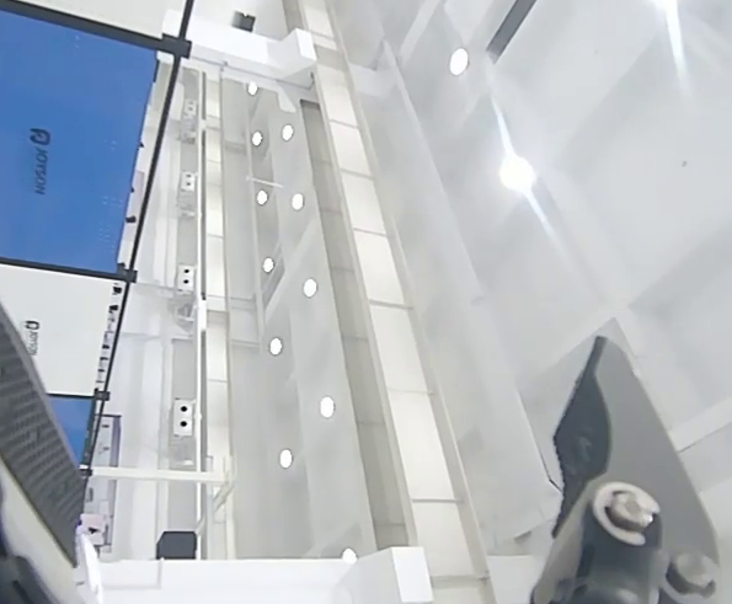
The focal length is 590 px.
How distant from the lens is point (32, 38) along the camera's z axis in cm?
211.3

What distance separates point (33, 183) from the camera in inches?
102.96

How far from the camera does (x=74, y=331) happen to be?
3.488m

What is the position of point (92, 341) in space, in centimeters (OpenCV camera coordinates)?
(-174.4, 25.1, 359.8)

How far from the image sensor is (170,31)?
2.252 meters

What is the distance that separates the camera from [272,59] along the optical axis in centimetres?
758.8

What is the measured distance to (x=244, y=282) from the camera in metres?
8.238

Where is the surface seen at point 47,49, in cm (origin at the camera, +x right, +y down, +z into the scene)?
(-124.0, -99.4, 216.0)

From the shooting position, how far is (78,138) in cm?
247.8

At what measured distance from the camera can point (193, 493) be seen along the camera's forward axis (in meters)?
7.005

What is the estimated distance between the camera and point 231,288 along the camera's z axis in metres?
8.163

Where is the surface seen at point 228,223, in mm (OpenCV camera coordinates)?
(-2002, -1164, 8506)
